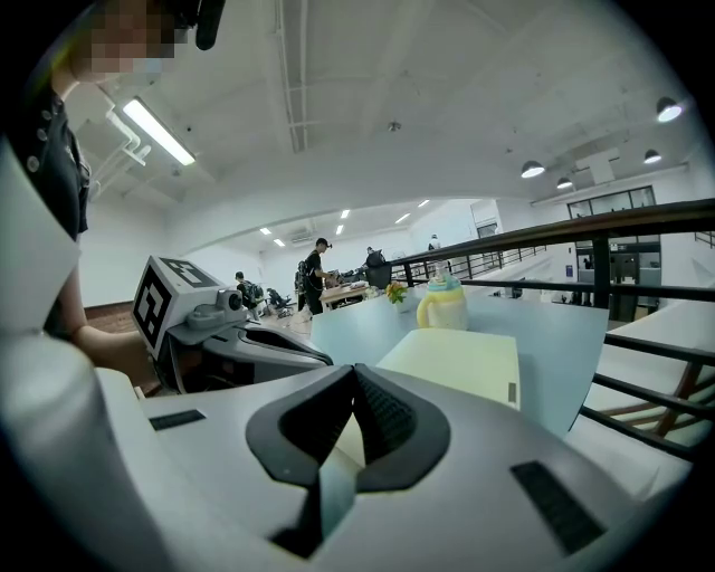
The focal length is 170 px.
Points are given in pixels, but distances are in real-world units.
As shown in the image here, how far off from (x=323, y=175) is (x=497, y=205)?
15.631 feet

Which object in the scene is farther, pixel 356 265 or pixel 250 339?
pixel 356 265

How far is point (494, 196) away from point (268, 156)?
5.102m

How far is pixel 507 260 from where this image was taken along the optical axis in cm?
389.9

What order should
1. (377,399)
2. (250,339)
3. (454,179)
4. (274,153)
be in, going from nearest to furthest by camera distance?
(377,399) < (250,339) < (274,153) < (454,179)

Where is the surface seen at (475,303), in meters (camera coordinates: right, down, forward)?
(0.489, 0.087, 0.616)

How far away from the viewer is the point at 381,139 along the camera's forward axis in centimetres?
263.8

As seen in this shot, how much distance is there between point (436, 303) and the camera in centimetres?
44.1

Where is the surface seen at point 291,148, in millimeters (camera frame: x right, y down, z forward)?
(-1188, -2388, 2401)

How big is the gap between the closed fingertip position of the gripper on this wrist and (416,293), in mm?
1032

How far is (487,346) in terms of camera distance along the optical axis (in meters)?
0.274

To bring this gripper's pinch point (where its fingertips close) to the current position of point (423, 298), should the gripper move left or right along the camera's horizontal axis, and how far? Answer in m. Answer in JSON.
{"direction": "right", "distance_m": 0.190}

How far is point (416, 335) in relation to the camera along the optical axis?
1.298 ft

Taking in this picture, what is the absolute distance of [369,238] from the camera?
19.449ft

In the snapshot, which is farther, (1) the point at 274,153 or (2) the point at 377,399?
(1) the point at 274,153

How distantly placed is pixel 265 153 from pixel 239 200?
989 millimetres

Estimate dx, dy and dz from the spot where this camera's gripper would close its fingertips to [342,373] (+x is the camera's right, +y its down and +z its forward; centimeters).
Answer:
(-0.2, 0.3, -1.2)

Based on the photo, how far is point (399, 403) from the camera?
2.53 inches

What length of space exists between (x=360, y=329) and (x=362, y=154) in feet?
10.599

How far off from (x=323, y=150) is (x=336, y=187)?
2.560 ft

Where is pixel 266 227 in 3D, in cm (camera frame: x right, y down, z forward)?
(-165.1, -99.5, 274.0)

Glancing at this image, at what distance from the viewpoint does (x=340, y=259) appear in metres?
5.942

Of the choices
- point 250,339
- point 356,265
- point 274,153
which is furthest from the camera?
point 356,265

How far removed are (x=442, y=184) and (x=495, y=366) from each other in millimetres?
3836

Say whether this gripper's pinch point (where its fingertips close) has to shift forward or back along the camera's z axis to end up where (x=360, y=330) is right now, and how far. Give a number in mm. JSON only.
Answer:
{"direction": "forward", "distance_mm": 584}

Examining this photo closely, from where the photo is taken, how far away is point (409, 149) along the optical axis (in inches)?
107.42

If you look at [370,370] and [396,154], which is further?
[396,154]
